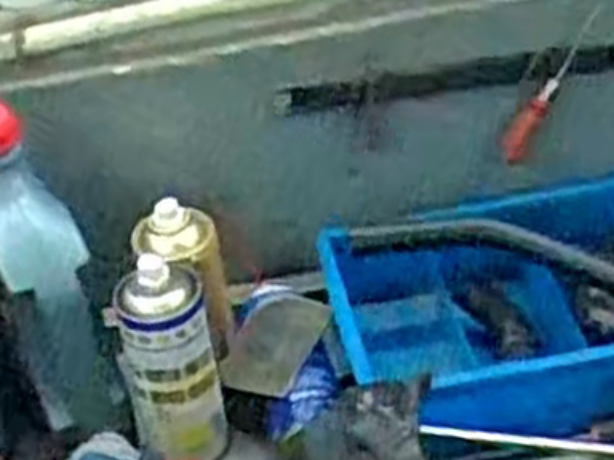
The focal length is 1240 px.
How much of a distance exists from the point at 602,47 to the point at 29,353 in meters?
0.513

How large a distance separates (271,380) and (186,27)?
0.281 metres

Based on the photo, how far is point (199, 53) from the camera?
0.968 metres

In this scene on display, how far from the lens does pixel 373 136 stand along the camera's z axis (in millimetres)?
1058

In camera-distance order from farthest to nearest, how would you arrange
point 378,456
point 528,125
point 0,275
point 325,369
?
point 528,125 → point 325,369 → point 0,275 → point 378,456

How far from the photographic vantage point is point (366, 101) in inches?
40.22

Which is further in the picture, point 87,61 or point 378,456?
point 87,61

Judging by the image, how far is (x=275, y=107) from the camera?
1028 mm

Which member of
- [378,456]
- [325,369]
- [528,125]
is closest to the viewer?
[378,456]

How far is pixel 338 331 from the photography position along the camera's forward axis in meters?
0.991

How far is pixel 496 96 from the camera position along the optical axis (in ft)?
3.405

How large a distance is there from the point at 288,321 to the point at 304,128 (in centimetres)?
17.1

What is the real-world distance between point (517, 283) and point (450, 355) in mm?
77

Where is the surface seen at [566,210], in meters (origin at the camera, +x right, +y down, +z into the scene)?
(0.217, -0.017, 1.040)

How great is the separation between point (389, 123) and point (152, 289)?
0.932ft

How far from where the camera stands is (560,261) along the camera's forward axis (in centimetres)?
96.1

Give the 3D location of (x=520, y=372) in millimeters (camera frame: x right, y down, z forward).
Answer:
(153, 103, 900)

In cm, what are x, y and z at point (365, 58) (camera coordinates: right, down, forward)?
(4.6, -13.6, 97.9)

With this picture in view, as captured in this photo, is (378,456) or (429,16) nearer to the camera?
(378,456)

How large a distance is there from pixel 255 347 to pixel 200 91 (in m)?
0.212

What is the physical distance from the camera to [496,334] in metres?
1.007

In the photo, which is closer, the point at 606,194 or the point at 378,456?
the point at 378,456

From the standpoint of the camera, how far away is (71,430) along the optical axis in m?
0.942
